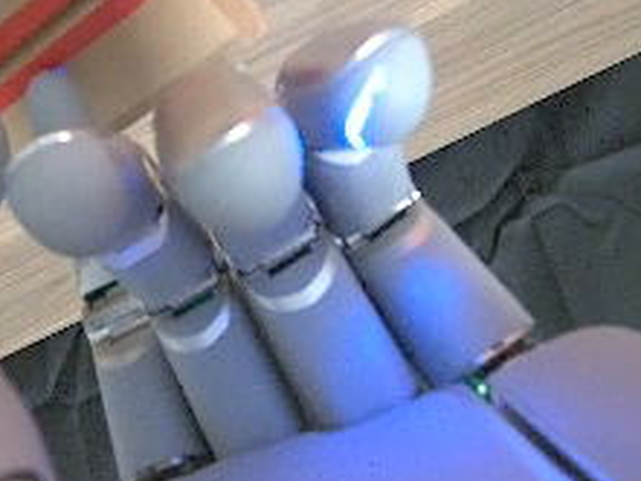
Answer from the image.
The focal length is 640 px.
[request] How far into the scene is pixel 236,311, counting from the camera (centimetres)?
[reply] 10.2 cm
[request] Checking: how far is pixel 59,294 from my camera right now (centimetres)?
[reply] 46.3 cm
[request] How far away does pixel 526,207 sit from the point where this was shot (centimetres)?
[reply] 51.6 cm
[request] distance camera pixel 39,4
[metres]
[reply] 0.124 m
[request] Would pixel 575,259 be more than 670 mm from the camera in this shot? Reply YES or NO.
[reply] NO
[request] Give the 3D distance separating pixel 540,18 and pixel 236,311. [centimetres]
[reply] 36.2 cm
